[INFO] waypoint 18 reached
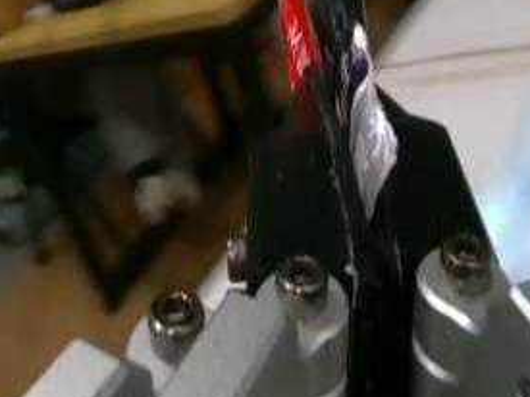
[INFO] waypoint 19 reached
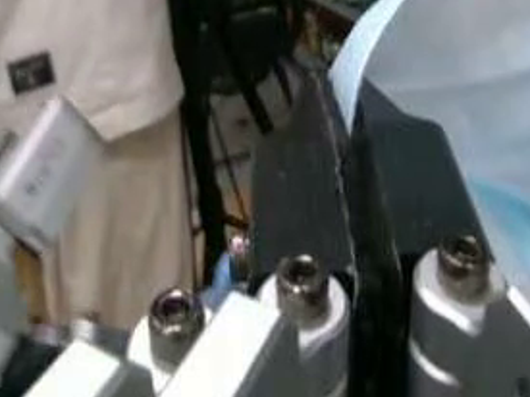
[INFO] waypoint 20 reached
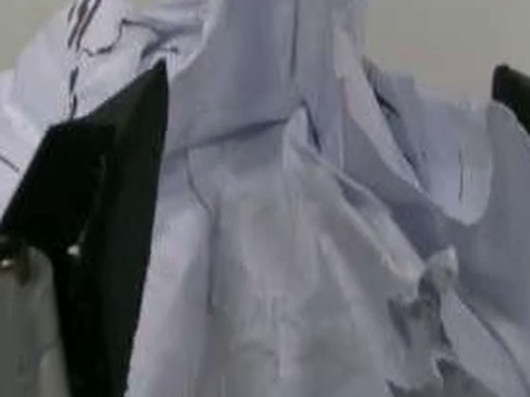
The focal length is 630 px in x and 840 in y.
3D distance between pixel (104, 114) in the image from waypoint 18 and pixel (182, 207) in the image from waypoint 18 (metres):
0.34
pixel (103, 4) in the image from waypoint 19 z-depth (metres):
0.67
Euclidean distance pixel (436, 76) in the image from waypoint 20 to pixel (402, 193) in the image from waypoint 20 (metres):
0.05
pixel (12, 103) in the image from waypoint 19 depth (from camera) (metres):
0.69
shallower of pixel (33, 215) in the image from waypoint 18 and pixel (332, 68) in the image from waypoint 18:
pixel (332, 68) in the image from waypoint 18
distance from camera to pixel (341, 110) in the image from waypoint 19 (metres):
0.13
